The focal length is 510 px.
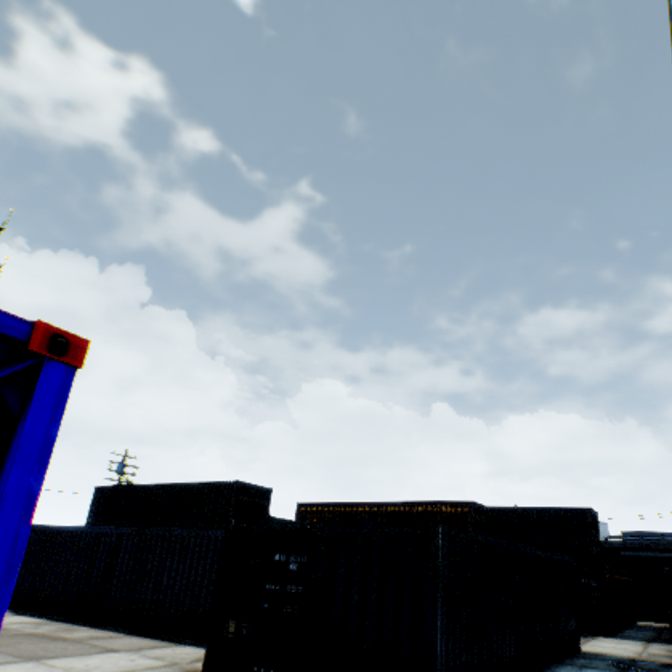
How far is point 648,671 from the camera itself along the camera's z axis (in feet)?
41.3

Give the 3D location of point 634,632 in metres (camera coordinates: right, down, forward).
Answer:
(15.03, 14.98, 23.07)

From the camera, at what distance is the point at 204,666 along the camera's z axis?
1025 cm

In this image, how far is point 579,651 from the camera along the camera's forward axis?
15.6 metres

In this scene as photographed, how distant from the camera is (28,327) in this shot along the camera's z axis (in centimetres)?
220

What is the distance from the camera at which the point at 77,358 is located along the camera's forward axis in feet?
7.60

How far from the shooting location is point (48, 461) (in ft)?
7.05

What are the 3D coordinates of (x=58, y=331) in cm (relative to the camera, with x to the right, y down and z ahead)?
(-113, 0, 228)

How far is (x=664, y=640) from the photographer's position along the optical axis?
20224mm

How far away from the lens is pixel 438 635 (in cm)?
788

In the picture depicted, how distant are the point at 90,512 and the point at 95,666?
24545mm

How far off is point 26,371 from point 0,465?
1.24 feet

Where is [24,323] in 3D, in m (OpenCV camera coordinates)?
(-1.21, -0.03, 2.19)

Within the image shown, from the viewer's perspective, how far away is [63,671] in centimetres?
986
